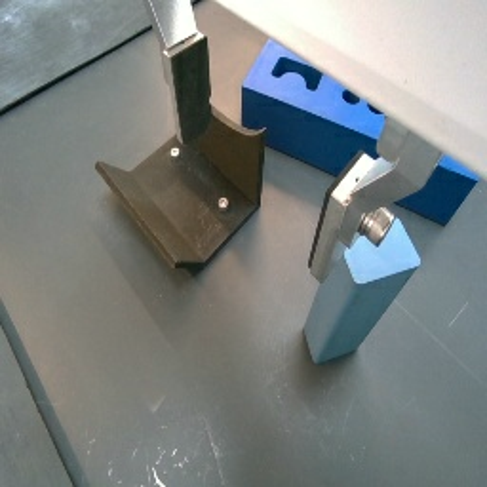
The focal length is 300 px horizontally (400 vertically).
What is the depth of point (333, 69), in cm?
7.3
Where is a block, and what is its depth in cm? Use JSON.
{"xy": [345, 309], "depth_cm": 17.4}
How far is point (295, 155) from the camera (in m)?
0.33
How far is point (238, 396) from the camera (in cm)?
22.6
